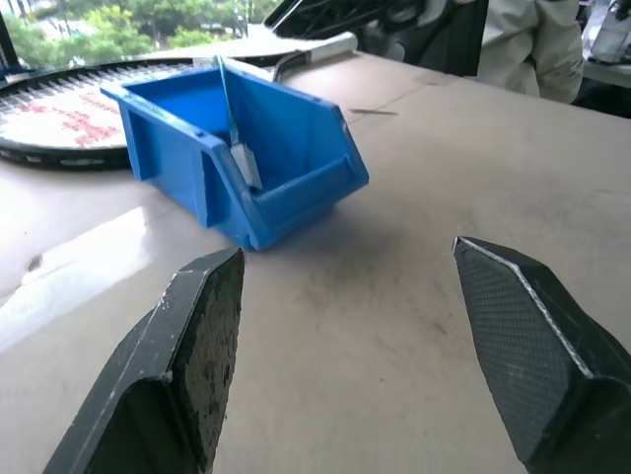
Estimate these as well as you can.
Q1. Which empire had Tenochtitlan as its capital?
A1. The Aztec Empire

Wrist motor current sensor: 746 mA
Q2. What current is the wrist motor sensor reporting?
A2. 746 mA

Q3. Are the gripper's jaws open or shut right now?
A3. The jaws are open, with a wide gap between them.

Q4. Determine the distance from the bin @ x=295, y=127 to the spot at x=405, y=355. Report lengths in centimeters.
A4. 17.9 cm

Q5. I'd like the distance from the camera to the bin @ x=295, y=127. Report lengths in centimeters.
A5. 29.1 cm

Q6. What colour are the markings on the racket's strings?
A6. The markings on the strings are red.

Q7. Give the depth of the spot at x=467, y=189 relative to the camera. Report lengths in centimeters.
A7. 33.8 cm

Q8. Please report the distance between the lens and the spot at x=414, y=458. Report lengths in centimeters.
A8. 16.3 cm

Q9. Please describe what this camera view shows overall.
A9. A dark two-jawed gripper is over a pale, slightly stained tabletop, facing a blue plastic bin with a thin item tipped with a pale tag-like piece in it. A strung racket lies behind the bin, with greenery visible through a window. Part of someone in light clothing can be seen in the background.

